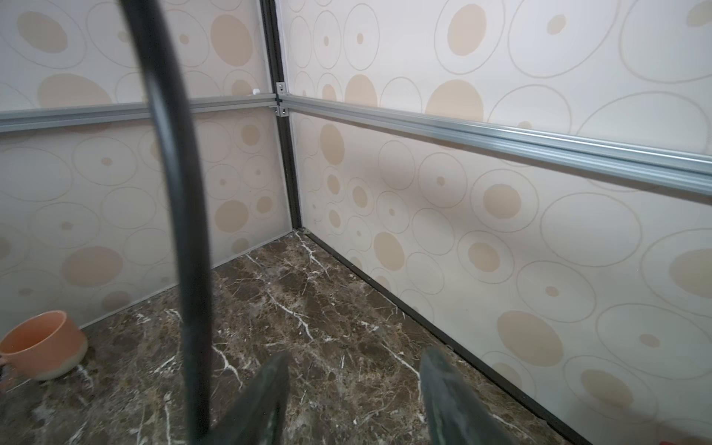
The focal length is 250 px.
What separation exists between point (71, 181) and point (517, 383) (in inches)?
40.20

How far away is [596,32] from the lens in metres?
0.278

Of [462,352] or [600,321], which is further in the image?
[462,352]

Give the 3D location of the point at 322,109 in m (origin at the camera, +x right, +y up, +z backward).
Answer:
(-0.084, 0.267, -0.636)

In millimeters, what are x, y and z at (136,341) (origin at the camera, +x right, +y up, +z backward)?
(-488, -250, -554)

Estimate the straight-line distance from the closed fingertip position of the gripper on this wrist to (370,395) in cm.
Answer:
45.3

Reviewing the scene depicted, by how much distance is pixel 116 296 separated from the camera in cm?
66.7

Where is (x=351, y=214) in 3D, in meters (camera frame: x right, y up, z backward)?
(-0.010, 0.017, -0.734)

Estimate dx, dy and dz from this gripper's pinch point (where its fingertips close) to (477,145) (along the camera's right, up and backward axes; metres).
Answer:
(0.185, 0.157, -0.281)

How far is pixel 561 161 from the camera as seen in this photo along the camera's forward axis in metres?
0.311

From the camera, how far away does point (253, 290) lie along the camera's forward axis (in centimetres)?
68.2

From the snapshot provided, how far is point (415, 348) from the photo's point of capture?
54.5 cm

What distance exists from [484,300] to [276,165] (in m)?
0.721

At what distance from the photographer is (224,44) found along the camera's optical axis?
25.36 inches

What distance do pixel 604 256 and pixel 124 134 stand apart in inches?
36.68

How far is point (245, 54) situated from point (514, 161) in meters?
0.713

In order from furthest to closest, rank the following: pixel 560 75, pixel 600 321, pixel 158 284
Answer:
pixel 158 284 → pixel 600 321 → pixel 560 75

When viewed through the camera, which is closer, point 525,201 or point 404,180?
point 525,201

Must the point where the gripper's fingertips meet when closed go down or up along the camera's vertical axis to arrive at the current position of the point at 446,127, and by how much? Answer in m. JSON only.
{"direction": "up", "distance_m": 0.193}

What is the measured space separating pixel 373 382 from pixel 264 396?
1.600 feet

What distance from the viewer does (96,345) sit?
0.547 m

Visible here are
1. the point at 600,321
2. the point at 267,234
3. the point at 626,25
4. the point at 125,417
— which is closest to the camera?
the point at 626,25

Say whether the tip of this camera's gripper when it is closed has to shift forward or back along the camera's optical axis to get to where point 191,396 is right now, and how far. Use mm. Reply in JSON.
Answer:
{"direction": "back", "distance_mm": 35}

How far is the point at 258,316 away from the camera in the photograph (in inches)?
24.01

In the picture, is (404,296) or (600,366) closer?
(600,366)

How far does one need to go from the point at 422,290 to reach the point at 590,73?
1.558ft

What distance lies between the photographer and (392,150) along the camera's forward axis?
1.789ft
